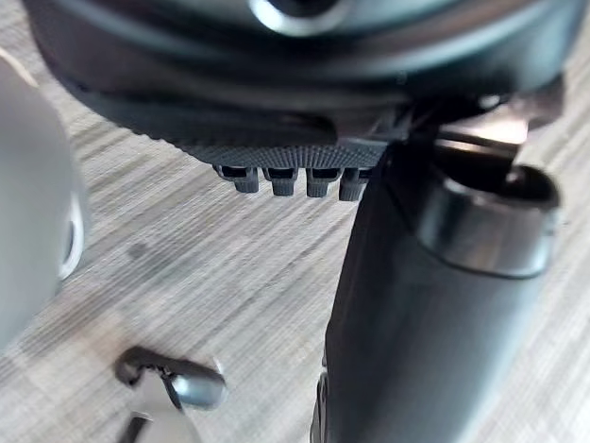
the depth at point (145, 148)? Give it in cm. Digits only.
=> 59.6
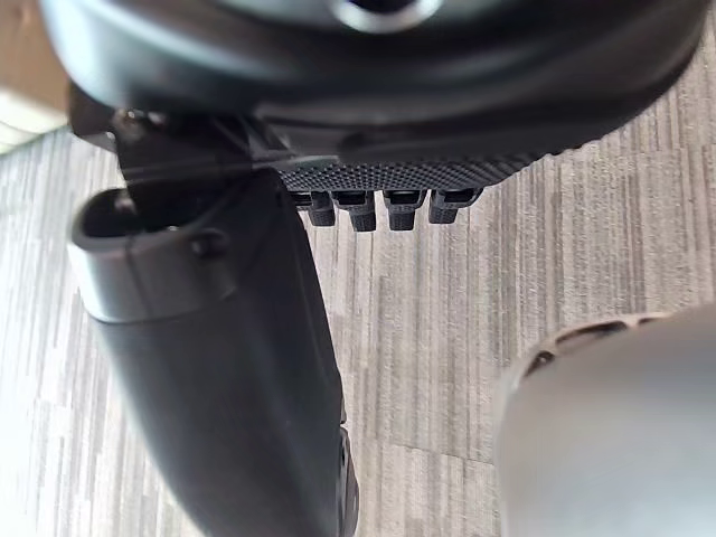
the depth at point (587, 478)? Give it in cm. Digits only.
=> 14.9
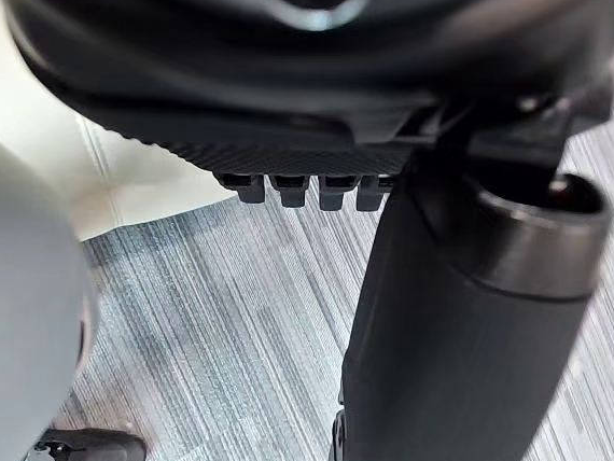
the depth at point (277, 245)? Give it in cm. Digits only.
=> 66.7
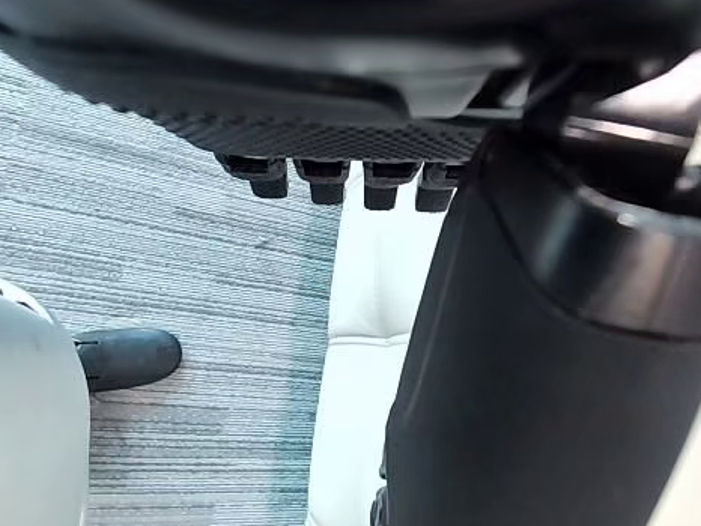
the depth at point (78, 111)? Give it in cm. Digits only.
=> 59.1
